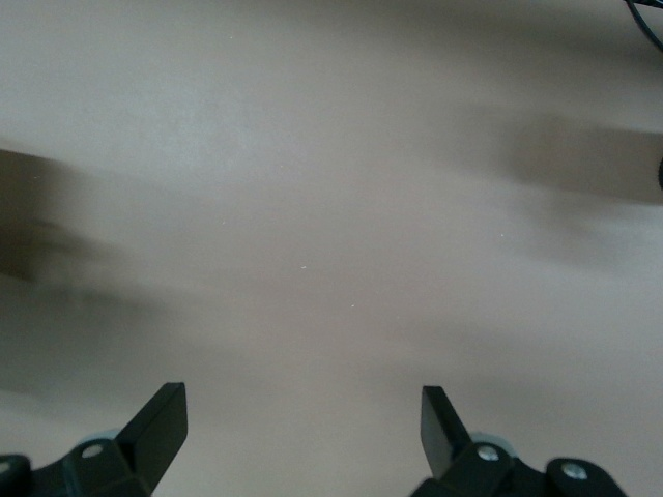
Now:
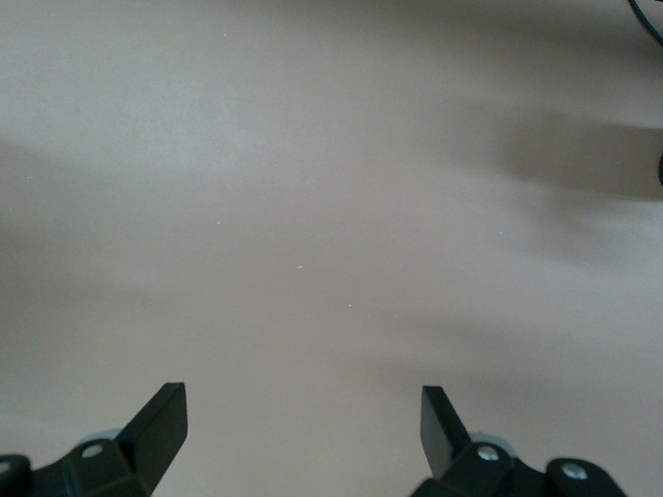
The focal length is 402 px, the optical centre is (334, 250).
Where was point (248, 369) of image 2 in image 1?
[251, 368]
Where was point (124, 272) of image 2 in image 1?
[129, 272]
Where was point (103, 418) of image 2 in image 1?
[106, 417]
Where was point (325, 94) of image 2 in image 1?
[330, 97]
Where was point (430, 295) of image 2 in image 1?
[432, 296]
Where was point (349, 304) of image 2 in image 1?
[352, 305]
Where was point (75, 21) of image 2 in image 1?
[83, 23]
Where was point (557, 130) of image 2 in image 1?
[559, 135]
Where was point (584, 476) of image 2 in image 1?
on the gripper
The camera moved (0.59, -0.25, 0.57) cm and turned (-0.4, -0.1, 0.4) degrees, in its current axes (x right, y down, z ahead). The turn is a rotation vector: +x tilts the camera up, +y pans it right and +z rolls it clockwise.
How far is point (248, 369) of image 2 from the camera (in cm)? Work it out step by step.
Same point in image 1: (251, 368)
Lens distortion: small
Without the rotation = (251, 368) rotated by (0.4, 0.1, -0.4) degrees = (253, 365)
Disparity in x = 253 - 248 = 5 px, too small to triangulate
Estimated depth ~ 59.2 cm
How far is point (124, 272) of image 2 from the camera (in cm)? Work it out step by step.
Same point in image 1: (129, 272)
Lens distortion: small
Without the rotation = (129, 272) rotated by (0.4, 0.1, -0.4) degrees = (130, 271)
Disparity in x = 130 - 124 = 6 px, too small to triangulate
Estimated depth ~ 58.0 cm
